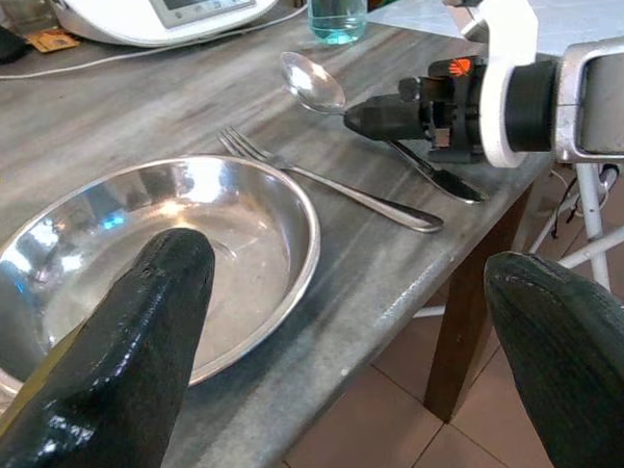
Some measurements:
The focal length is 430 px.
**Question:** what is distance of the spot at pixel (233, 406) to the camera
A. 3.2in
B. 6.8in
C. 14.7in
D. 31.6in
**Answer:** B.

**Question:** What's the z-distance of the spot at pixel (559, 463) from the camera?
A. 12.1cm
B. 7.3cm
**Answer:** B.

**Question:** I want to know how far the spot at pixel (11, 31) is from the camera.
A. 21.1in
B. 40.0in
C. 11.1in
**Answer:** A.

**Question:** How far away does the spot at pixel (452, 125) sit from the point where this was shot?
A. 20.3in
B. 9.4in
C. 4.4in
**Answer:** B.

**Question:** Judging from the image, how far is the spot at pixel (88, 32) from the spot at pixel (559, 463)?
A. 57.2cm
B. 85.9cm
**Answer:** A.

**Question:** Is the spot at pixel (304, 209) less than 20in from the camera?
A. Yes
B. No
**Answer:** A.

